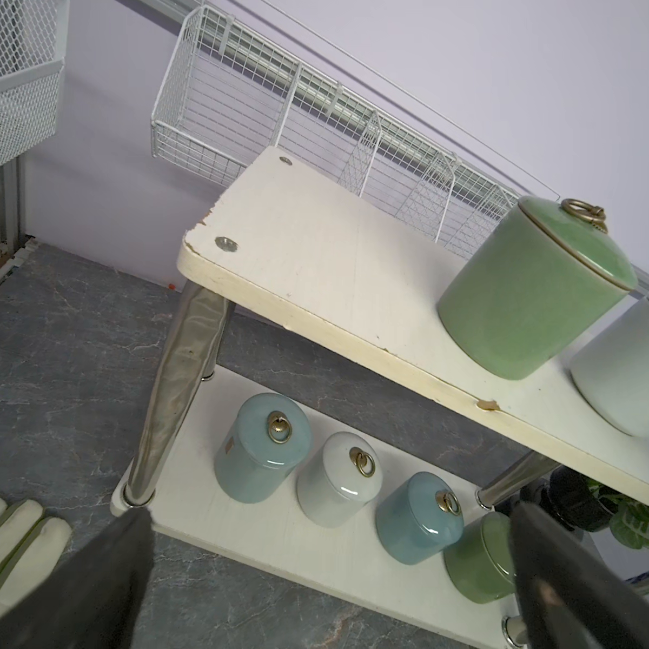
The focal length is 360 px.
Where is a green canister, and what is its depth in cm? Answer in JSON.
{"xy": [547, 276], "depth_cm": 19.9}
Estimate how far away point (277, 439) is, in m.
0.35
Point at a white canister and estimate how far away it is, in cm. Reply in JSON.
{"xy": [342, 476], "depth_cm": 37.7}
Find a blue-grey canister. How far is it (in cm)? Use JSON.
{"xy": [266, 444], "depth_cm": 35.2}
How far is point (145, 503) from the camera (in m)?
0.35
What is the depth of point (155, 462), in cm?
31.0
